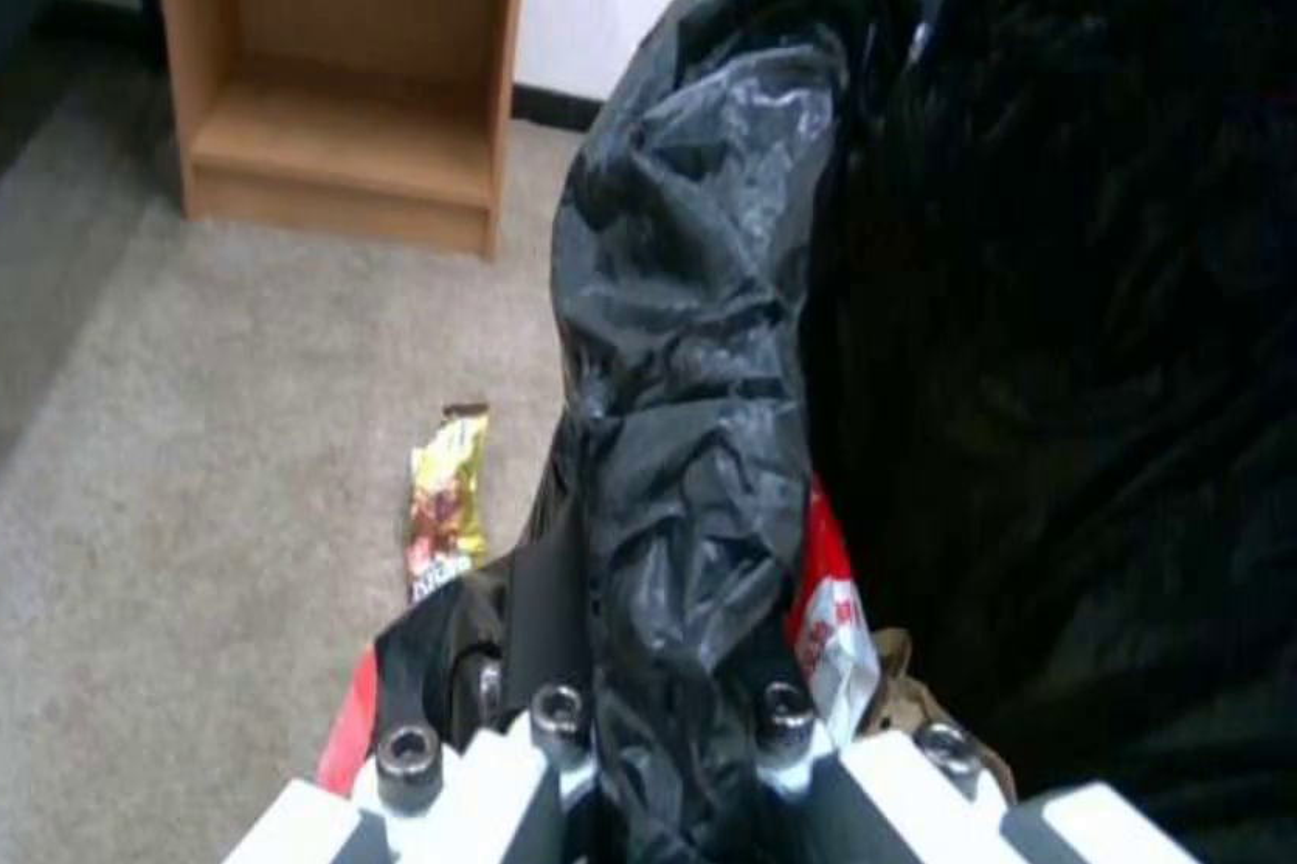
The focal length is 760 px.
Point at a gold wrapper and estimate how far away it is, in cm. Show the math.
Pixel: (449, 503)
Opposite edges: (409, 502), (482, 503)
Apparent size = sqrt((482 - 409)^2 + (503 - 502)^2) = 73 px
Physical size ≈ 6.7 cm
Depth = focal length * physical size / apparent size = 760 * 6.7 / 73 = 69.8 cm
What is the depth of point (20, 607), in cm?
57.3
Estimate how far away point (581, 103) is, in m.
1.263
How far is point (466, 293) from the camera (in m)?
0.937
